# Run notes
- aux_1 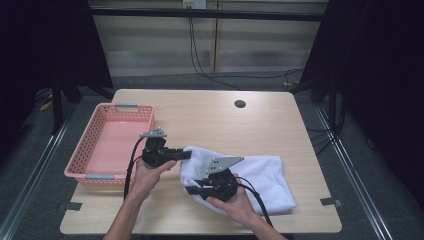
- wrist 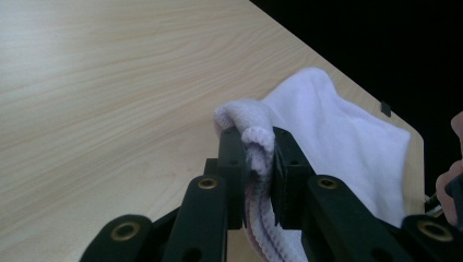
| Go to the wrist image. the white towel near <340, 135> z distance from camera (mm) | 297 |
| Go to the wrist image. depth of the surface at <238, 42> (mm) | 386 |
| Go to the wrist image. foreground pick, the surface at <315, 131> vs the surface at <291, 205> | surface at <291, 205> |
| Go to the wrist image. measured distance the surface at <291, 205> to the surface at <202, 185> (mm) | 30 |
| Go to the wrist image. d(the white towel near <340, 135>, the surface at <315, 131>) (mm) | 35 |
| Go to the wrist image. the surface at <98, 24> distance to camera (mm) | 274 |
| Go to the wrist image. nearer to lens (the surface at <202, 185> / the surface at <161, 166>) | surface at <202, 185> |
